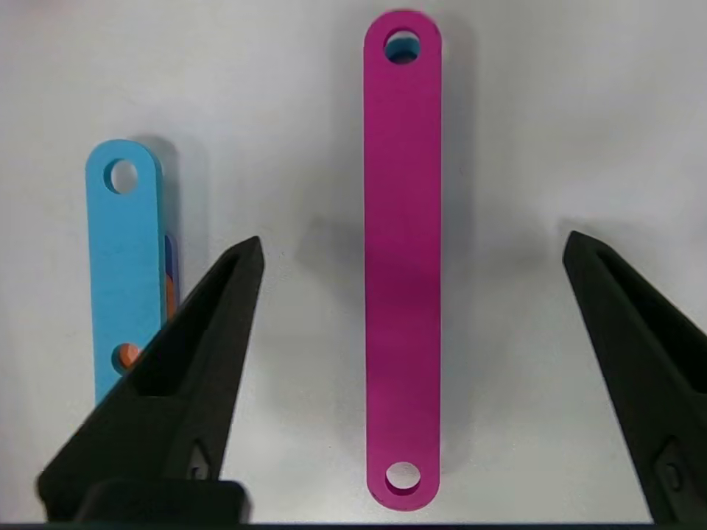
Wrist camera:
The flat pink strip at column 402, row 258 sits twelve centimetres from the camera.
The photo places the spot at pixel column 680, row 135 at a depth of twelve centimetres.
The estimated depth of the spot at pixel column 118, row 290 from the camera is thirteen centimetres.
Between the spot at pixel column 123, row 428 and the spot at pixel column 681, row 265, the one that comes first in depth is the spot at pixel column 123, row 428.
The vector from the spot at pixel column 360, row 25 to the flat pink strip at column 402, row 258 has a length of seven centimetres.
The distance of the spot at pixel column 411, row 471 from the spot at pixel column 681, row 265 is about nine centimetres.
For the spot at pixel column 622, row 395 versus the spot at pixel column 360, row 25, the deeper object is the spot at pixel column 360, row 25.
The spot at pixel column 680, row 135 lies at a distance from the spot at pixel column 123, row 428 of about fifteen centimetres.
